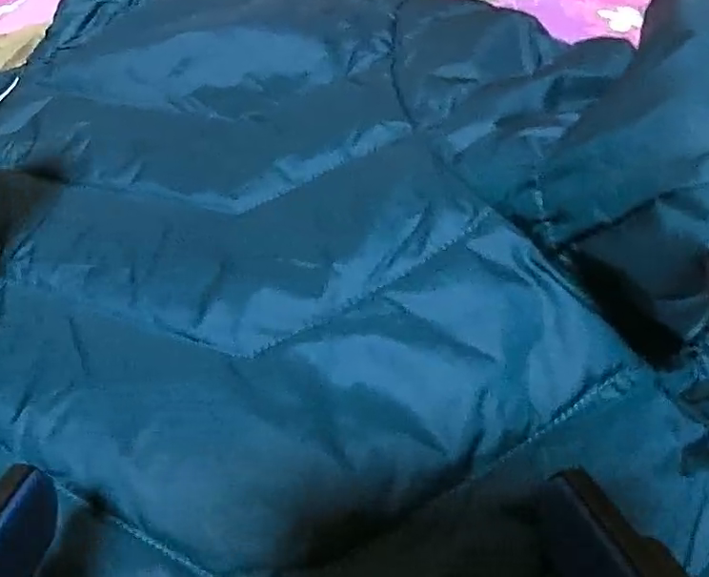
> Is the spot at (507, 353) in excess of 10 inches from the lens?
no
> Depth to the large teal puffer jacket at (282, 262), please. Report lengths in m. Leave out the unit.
0.16
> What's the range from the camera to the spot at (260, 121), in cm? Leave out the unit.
22
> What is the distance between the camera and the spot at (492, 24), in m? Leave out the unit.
0.24
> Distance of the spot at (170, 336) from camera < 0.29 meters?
yes
